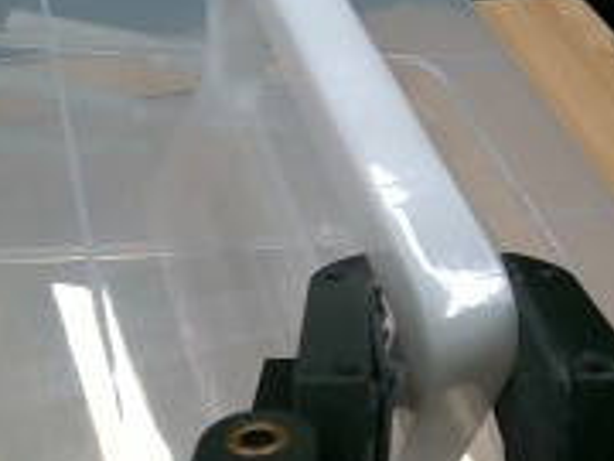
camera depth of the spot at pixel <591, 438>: 73 mm
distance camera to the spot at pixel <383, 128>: 115 mm
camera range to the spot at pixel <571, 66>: 514 mm
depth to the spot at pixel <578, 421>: 73 mm
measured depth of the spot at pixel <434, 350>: 89 mm
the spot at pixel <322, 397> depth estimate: 75 mm
